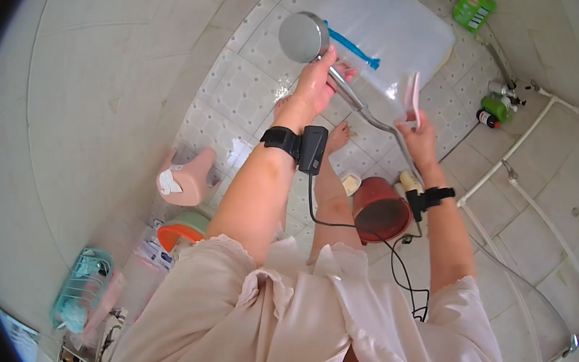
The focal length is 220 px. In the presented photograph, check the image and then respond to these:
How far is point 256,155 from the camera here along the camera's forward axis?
0.32 meters

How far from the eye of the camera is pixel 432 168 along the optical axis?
387 millimetres

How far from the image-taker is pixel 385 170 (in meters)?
1.16

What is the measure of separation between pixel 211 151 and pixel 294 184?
1.665ft

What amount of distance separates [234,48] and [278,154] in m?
0.85

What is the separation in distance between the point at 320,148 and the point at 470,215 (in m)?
0.86

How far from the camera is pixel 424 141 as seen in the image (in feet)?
1.33

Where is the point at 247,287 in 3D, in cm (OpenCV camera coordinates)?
(-4.2, 10.1, 19.3)

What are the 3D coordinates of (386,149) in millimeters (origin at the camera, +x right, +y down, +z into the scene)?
(525, -170, 1117)

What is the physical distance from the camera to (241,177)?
0.976 ft

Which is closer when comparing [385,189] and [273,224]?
[273,224]

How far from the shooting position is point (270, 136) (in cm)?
32.6

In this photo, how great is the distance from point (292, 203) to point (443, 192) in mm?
1015

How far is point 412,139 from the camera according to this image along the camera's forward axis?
1.379 feet

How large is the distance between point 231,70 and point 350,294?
40.35 inches

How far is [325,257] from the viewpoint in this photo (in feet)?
1.62

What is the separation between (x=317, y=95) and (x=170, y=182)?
93.8 cm

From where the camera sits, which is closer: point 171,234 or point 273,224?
point 273,224

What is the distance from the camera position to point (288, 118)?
1.104 feet

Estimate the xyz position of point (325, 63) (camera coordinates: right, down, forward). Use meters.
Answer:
(0.059, -0.204, 0.346)
